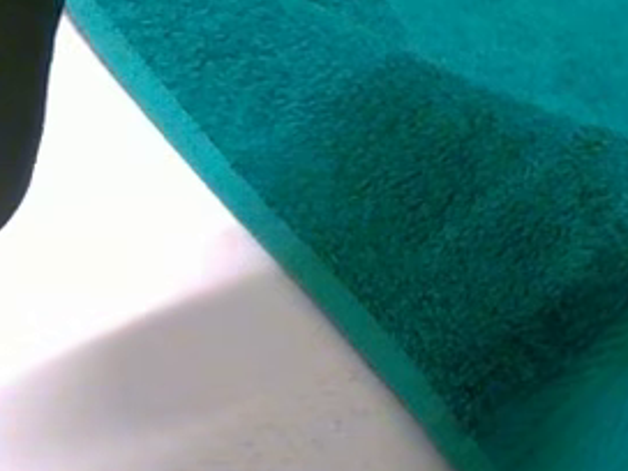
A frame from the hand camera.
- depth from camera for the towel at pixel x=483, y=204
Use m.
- 0.209 m
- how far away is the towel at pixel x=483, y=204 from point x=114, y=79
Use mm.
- 89 mm
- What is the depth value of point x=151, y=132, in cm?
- 20.9 cm
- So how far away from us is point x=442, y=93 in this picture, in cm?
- 21.9 cm
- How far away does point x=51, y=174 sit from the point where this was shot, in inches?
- 7.6 in
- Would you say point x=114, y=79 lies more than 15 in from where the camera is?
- No
